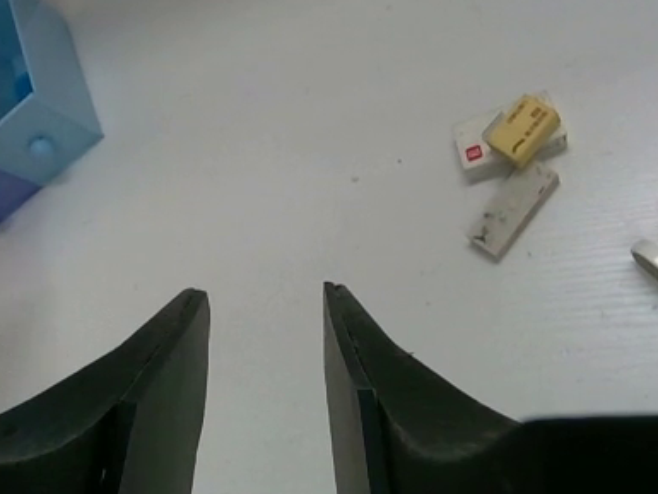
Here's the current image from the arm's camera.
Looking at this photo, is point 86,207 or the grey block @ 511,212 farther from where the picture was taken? Point 86,207.
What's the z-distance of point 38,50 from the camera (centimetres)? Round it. 53cm.
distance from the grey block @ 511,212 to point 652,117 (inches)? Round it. 3in.
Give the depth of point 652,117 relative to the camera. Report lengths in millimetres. 352mm.
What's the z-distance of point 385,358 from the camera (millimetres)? 101mm.
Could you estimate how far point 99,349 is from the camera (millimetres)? 478mm.
